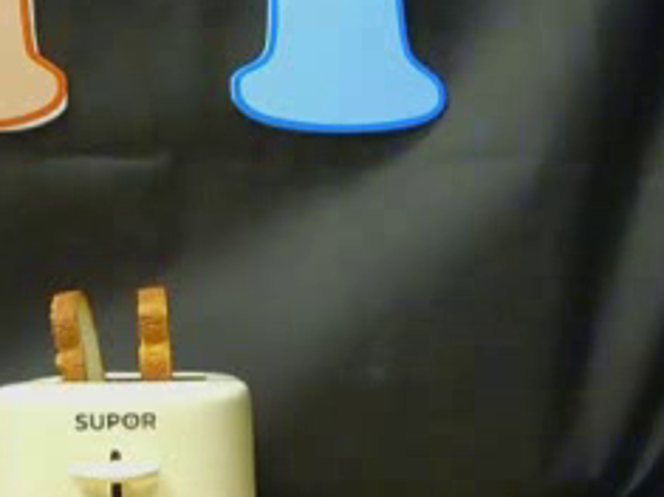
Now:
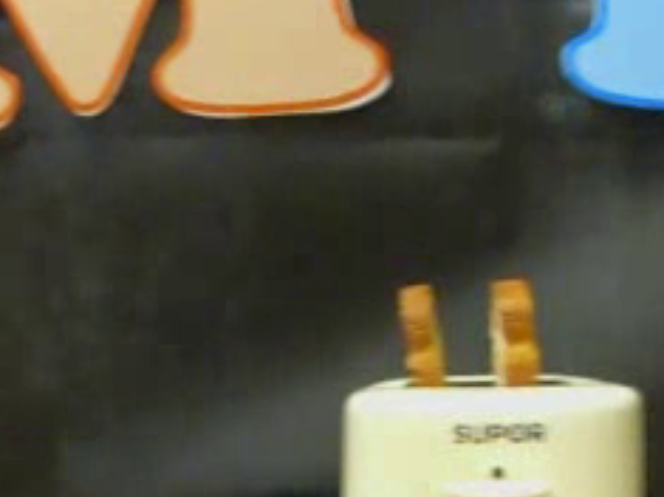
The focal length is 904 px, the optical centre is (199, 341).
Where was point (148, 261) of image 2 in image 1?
out of view
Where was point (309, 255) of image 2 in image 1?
out of view
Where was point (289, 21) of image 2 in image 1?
out of view
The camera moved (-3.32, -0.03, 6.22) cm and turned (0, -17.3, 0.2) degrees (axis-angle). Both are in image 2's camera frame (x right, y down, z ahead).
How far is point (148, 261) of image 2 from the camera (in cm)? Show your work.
Match in image 1: out of view, so can't triangulate
Depth ≈ 64.8 cm
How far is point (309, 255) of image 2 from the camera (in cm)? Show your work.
Match in image 1: out of view, so can't triangulate
Depth ≈ 62.4 cm
